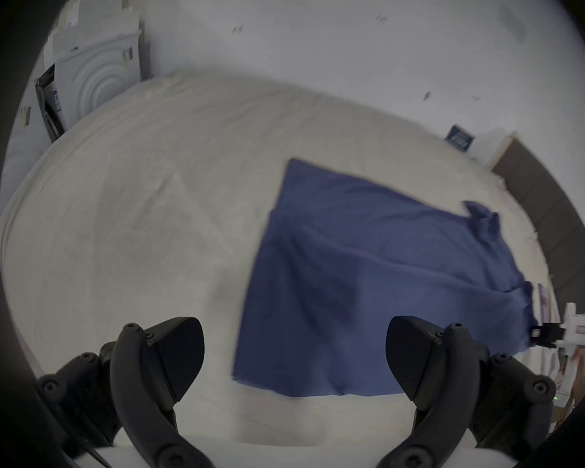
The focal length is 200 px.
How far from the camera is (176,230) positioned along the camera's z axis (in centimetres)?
21.7

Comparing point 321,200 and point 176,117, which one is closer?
point 321,200

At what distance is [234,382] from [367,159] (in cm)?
44.8

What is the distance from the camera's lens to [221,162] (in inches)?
11.65

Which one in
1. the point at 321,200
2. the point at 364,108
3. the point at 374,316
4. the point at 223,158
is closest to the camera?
the point at 374,316

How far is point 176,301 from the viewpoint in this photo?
174mm

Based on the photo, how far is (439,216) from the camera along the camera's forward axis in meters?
0.318

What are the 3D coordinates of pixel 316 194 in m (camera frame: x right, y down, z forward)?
(0.036, -0.059, 0.283)

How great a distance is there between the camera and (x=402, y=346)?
0.077m

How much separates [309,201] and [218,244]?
0.446ft

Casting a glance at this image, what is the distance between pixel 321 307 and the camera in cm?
19.5

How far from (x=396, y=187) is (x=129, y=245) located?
458 mm

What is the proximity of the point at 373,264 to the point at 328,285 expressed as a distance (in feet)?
0.229

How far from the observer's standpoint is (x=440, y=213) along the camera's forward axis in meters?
0.324

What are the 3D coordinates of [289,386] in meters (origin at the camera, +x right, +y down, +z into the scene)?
(-0.003, 0.143, 0.148)

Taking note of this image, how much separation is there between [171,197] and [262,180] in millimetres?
139

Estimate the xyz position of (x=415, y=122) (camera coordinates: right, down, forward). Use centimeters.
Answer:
(63.1, -56.9, 76.2)

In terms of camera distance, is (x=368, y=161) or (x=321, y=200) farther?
(x=368, y=161)

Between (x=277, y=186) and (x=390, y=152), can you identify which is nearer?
(x=277, y=186)

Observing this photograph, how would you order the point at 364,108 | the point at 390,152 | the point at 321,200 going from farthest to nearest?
1. the point at 364,108
2. the point at 390,152
3. the point at 321,200

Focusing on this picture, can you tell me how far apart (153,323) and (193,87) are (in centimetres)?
76.8

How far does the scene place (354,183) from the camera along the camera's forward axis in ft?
1.028

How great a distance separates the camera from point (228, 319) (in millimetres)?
177
